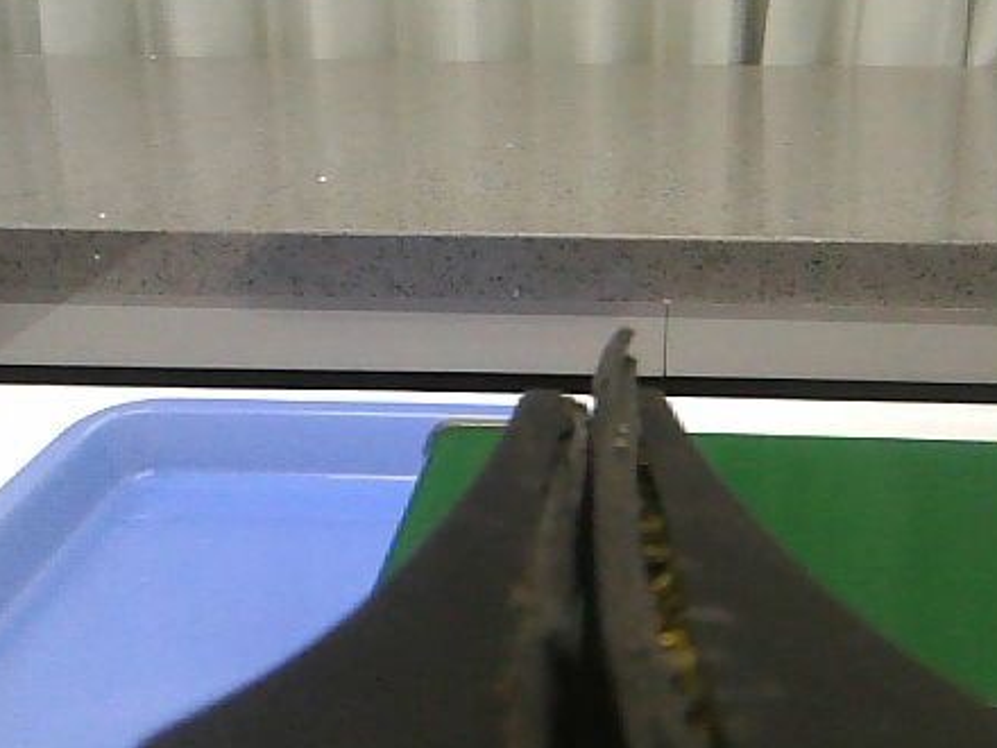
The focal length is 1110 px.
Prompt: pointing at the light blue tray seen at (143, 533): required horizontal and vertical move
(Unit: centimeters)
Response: Left by 18.5 centimetres; down by 22.0 centimetres

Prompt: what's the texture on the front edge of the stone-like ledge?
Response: Speckled, with dark flecks

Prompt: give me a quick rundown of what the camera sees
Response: Dark gripper jaws reach up from the bottom of the frame, with a blue tray to the left and a flat green surface behind and to the right. Both sit on something white. Further back there's a speckled grey-beige slab with pale, curtain-like folds behind it.

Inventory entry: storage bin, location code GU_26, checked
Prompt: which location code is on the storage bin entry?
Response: GU_26

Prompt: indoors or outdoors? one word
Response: Indoors

